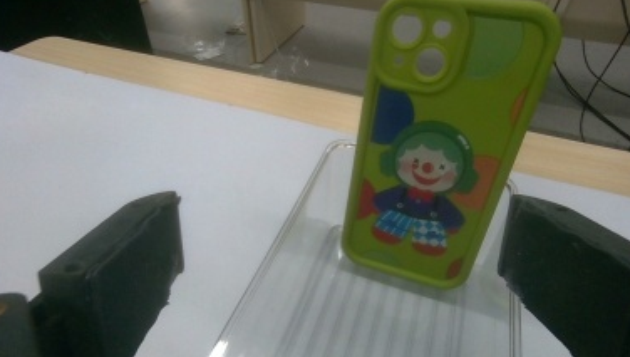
distance from the case at x=444, y=133 to pixel x=245, y=104: 10.9 inches
the ribbed tray at x=329, y=315 depth from viewpoint: 8.3 inches
camera range to the case at x=444, y=133: 7.0 inches
pixel x=245, y=104 vs pixel x=270, y=148 farther: Pixel x=245, y=104
nearest to cam (pixel x=485, y=299|pixel x=14, y=111): Pixel x=485, y=299
more distant of pixel x=480, y=22 / pixel x=280, y=104: Pixel x=280, y=104
pixel x=176, y=176 distance from viewpoint: 11.7 inches
